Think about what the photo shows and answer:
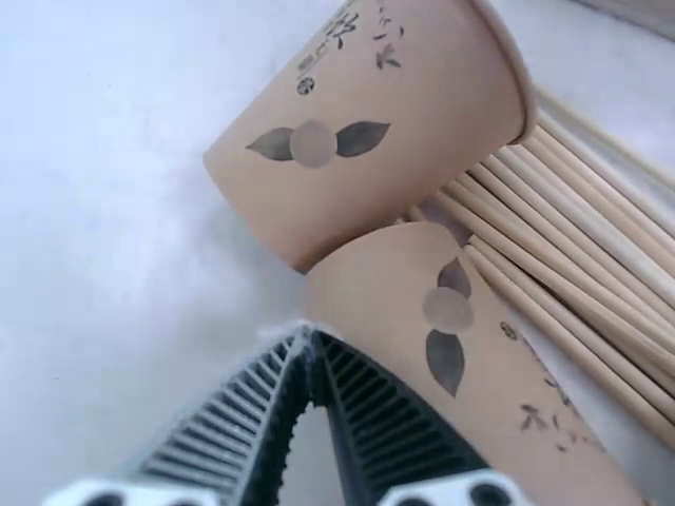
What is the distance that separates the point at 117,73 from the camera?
0.640 feet

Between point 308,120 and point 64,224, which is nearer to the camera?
point 308,120

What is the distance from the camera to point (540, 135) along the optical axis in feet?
0.567

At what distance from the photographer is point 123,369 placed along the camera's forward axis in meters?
0.164

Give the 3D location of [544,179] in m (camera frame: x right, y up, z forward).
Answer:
(0.077, 0.024, 0.169)

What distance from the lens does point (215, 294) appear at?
0.554ft

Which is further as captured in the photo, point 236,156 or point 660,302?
point 660,302

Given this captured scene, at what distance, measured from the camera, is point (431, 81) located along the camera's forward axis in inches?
4.37

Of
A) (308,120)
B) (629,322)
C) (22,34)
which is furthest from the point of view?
(22,34)

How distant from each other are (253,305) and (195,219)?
39 millimetres

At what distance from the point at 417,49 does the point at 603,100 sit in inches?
4.20

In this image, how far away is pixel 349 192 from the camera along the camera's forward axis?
0.389ft

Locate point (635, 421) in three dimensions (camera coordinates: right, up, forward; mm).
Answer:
(97, -55, 151)

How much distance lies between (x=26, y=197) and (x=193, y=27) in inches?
3.70

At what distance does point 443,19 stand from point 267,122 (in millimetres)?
46

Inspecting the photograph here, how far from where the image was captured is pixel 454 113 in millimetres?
115

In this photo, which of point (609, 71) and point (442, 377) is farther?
point (609, 71)

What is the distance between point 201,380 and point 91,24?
6.09 inches

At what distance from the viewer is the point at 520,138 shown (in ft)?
0.438

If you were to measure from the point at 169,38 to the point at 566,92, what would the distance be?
158mm

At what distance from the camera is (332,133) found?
0.370 feet

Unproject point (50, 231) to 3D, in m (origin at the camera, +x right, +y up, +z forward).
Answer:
(-0.103, 0.006, 0.179)

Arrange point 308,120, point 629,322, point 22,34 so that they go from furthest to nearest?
point 22,34 → point 629,322 → point 308,120
